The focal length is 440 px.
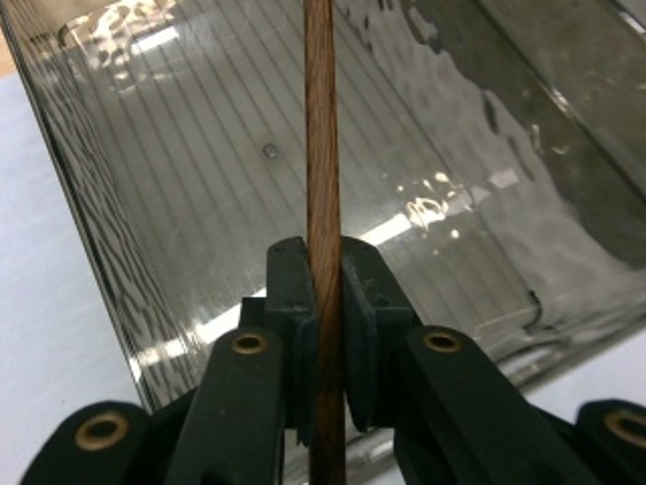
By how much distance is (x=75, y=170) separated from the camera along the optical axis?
0.461 ft

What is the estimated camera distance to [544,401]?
0.628 feet

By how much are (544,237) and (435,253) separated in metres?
0.04

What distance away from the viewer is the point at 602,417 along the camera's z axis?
6.0cm

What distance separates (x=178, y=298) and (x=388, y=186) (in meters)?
0.11

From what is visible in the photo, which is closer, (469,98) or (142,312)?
(142,312)

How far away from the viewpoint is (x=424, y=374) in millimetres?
64

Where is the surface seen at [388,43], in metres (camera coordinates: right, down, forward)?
(0.031, -0.097, 0.217)

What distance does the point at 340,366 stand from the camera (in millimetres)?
88

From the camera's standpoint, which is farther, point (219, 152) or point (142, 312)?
point (219, 152)

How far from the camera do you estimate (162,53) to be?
0.23 meters

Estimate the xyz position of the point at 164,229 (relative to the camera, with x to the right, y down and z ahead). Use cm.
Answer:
(-7.4, -0.6, 19.9)

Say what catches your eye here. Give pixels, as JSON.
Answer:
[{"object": "brown chopstick", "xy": [319, 152]}]

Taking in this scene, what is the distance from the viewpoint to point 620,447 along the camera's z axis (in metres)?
0.06

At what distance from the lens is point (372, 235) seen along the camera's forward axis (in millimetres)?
206

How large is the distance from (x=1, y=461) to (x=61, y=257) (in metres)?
0.09
